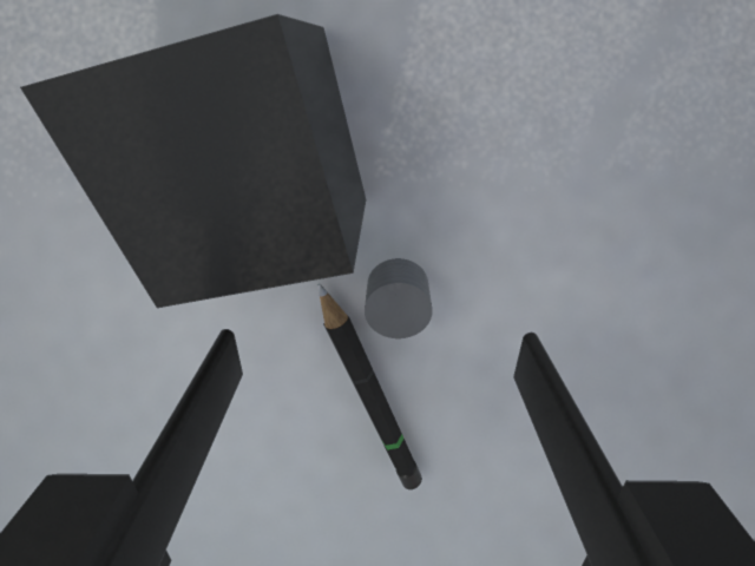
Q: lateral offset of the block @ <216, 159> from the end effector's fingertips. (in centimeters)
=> 3 to the left
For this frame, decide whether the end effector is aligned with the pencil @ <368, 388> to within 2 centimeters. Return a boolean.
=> False
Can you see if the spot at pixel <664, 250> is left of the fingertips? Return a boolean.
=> False
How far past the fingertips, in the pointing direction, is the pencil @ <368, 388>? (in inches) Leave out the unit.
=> 1
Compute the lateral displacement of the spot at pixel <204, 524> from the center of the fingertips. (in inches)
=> 4 to the left
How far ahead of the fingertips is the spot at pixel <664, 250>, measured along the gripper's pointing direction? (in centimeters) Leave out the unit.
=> 3
